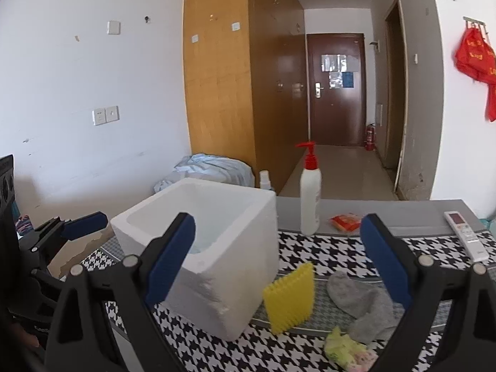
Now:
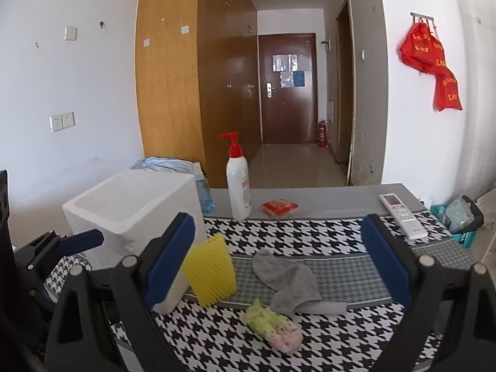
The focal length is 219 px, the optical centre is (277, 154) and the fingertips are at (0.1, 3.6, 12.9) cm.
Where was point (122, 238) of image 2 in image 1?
[201, 277]
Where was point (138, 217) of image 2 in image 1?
[219, 250]
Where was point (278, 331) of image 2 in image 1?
[359, 361]
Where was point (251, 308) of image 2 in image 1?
[331, 338]
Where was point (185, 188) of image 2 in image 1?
[267, 208]
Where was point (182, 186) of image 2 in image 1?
[265, 206]
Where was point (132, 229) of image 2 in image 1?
[213, 267]
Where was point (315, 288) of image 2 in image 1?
[391, 313]
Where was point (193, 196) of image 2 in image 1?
[272, 216]
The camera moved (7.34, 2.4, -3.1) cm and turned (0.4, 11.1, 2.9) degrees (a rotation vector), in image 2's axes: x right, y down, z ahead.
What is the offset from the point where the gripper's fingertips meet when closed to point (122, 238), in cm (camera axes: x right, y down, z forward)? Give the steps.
Match in image 1: (201, 277)
Lens distortion: noticeable, but triangulation still works here
With the camera's turn undone = (201, 277) rotated by (-0.4, -11.1, -2.9) degrees = (156, 295)
Shift in y = 295 - 238 = 57 px
Pixels from centre = 295 - 154 = 141 px
Depth = (focal length * move down - pixels from centre * move ahead) / shift = (219 * 2.4 - 141 * (-3.1)) / 57 = (525.6 - (-437.1)) / 57 = 962.7 / 57 = 16.9 cm
Right of the camera ≈ -15.7 cm
Down from the camera ≈ 8.5 cm
Offset = (right, down, depth) - fingertips = (-15.7, 8.5, 16.9) - (0.1, 3.6, 12.9) = (-15.8, 4.9, 4.0) cm
Would closing now pinch that exact spot? no
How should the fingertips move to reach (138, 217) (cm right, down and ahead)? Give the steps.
Match in image 1: (219, 250)
Lens distortion: too large to triangulate
Depth ≈ 20.8 cm
Right of the camera ≈ -16.1 cm
Down from the camera ≈ 7.3 cm
Offset = (right, down, depth) - fingertips = (-16.1, 7.3, 20.8) - (0.1, 3.6, 12.9) = (-16.2, 3.7, 7.9) cm
Would closing now pinch that exact spot? no
